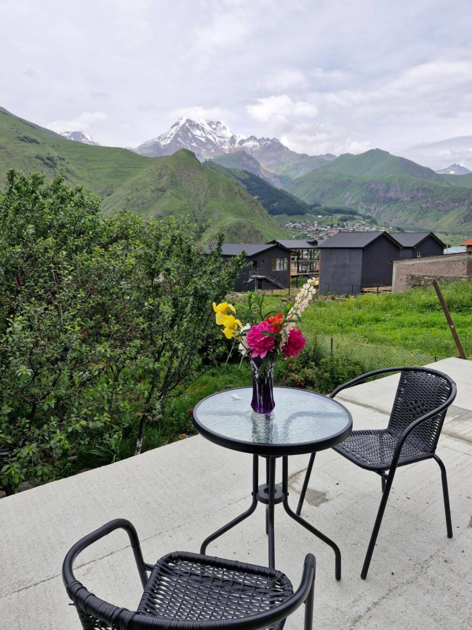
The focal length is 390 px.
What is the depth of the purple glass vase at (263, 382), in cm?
203.9
